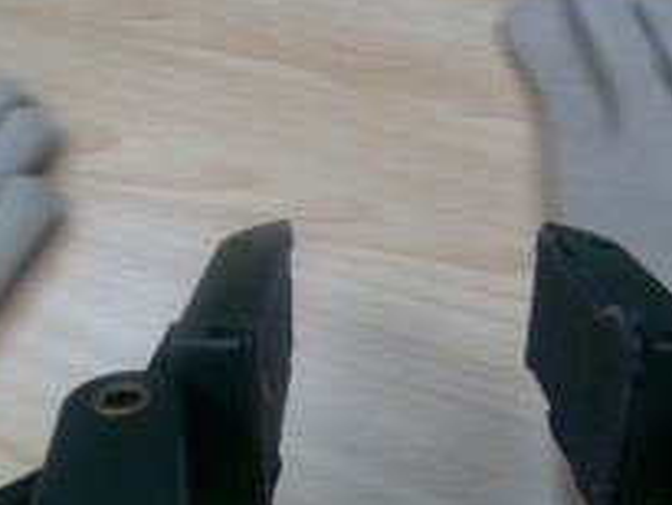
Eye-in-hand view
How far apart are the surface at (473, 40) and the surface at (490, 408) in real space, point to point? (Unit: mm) Estimated: 138 mm.
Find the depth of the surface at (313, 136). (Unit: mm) Depth: 223 mm.
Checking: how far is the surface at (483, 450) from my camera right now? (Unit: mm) About 162 mm.
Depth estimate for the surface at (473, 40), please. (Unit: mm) Approximately 249 mm.
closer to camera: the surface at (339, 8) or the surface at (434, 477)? That would be the surface at (434, 477).
